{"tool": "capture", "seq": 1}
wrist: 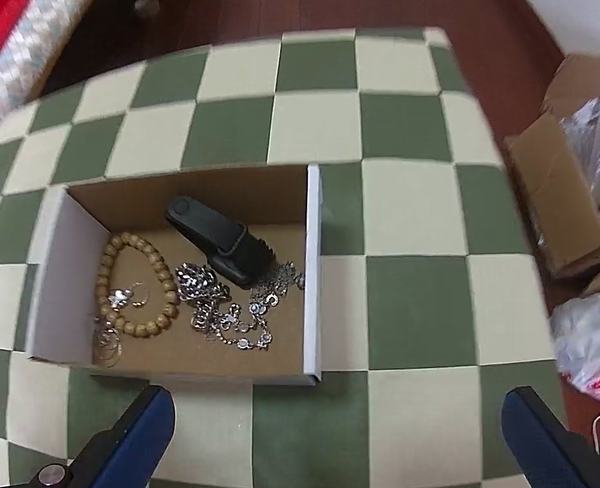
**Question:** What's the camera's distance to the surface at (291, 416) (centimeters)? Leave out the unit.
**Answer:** 23.5

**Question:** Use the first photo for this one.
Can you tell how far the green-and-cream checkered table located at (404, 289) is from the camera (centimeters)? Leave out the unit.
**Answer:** 26.2

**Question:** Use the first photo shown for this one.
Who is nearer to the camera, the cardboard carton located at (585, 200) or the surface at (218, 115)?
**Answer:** surface at (218, 115)

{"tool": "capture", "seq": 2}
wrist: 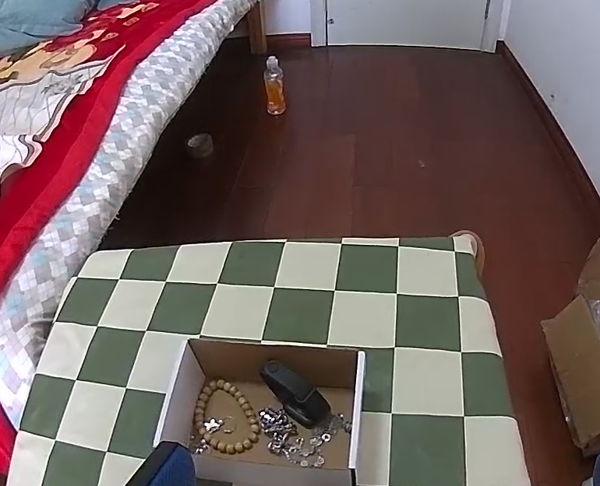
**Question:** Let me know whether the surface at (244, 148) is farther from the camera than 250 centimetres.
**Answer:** No

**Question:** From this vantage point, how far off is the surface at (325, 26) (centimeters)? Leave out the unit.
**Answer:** 224.4

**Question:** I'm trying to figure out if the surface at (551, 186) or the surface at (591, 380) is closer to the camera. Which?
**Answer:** surface at (591, 380)

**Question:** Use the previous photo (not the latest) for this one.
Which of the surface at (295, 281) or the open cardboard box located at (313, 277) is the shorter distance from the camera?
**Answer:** open cardboard box located at (313, 277)

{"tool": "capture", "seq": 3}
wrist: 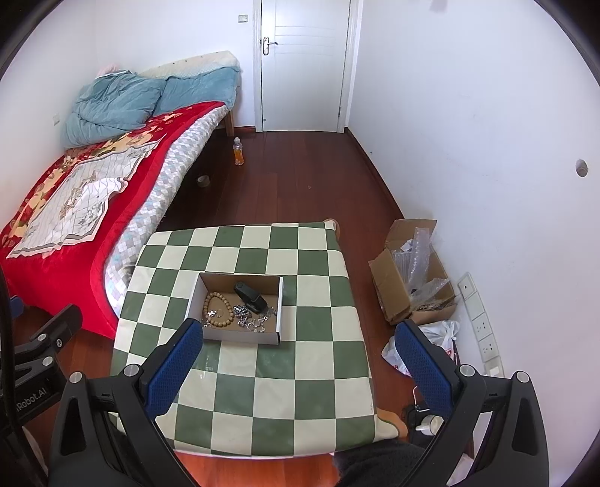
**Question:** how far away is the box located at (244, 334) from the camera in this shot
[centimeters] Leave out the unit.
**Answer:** 39.1

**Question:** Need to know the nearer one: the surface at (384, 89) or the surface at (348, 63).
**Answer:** surface at (384, 89)

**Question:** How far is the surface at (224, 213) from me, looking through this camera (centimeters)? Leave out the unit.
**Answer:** 132.5

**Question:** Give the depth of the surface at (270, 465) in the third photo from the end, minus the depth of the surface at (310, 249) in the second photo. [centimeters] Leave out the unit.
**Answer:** -40.9

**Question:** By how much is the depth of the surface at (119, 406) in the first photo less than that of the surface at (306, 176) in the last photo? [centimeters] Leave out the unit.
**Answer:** 135.7

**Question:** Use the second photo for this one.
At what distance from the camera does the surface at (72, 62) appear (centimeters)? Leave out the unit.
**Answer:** 127.1

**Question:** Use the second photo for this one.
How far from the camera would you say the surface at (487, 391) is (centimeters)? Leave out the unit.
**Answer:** 45.8

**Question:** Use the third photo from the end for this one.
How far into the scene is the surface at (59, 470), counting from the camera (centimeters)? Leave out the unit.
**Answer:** 6.5

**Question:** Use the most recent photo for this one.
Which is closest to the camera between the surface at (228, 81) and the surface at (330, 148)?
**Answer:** surface at (228, 81)

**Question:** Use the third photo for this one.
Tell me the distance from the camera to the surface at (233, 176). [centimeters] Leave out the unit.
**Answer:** 158.4

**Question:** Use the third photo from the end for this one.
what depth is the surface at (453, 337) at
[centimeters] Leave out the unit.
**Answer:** 24.5

